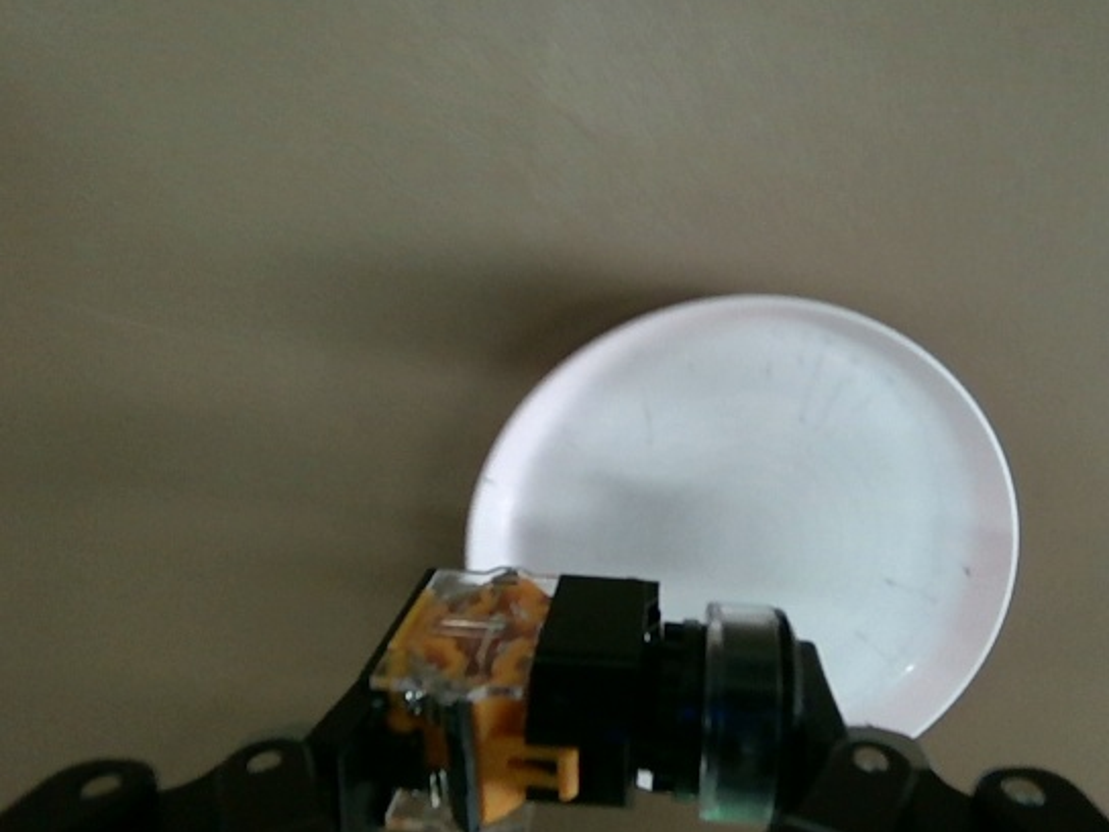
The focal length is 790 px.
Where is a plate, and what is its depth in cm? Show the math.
Position in the image: (771, 451)
Edges: (537, 388), (1011, 581)
Size in the image = √((1011 − 537)² + (581 − 388)²) = 512 px
True size ≈ 17.3 cm
Depth = focal length × true size ÷ size in the image = 790 × 17.3 ÷ 512 = 26.7 cm
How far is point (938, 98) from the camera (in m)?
0.25
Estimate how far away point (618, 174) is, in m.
0.25
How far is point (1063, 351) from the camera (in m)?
0.27
